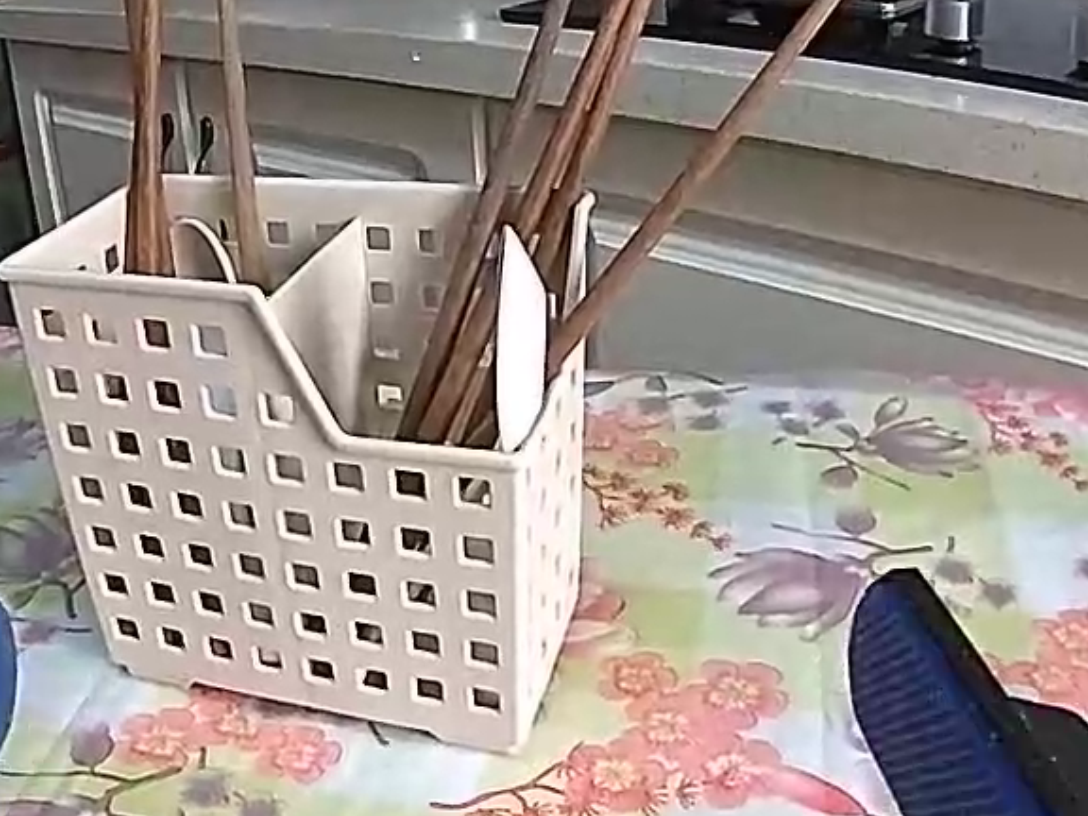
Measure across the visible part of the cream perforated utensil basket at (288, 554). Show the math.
True size ~ 16.1 cm
Edge pixels: (282, 702), (294, 181)
Apparent size = sqrt((294 - 282)**2 + (702 - 181)**2) = 521 px
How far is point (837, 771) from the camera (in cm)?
30.6
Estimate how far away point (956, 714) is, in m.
0.091
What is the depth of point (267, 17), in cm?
100.5
